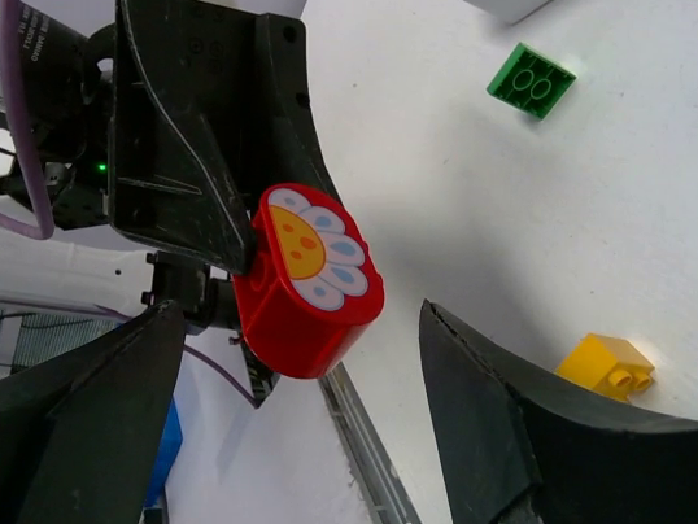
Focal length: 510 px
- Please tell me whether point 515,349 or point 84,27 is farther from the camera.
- point 84,27
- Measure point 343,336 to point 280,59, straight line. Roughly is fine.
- about 137 millimeters
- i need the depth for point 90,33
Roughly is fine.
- about 683 millimeters
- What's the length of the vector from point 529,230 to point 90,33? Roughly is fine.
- about 667 millimeters
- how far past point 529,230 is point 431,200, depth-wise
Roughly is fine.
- about 87 millimeters
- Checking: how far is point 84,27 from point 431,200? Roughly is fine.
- about 579 millimeters
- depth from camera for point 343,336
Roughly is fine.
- about 156 millimeters
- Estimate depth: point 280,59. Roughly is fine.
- about 225 millimeters
